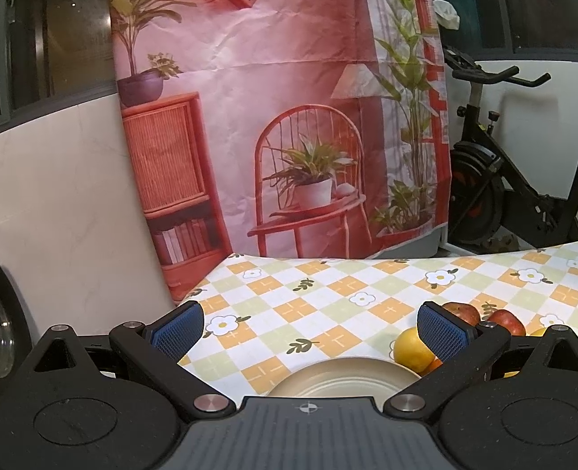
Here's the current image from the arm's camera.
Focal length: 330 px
distance camera to the beige plate @ (345, 380): 378 mm.
distance camera to the printed pink backdrop @ (271, 103): 927 mm.
camera-to-surface at (469, 219) distance: 1437 mm.
less depth (the surface at (382, 375) vs the surface at (314, 274)): The surface at (382, 375).
the surface at (357, 402) z distance from camera: 62 mm.
the surface at (286, 300) depth estimate: 586 mm.
the surface at (381, 77) distance from lens: 1078 mm.
Euclidean the printed pink backdrop @ (271, 103)–the beige plate @ (345, 380): 795 mm.
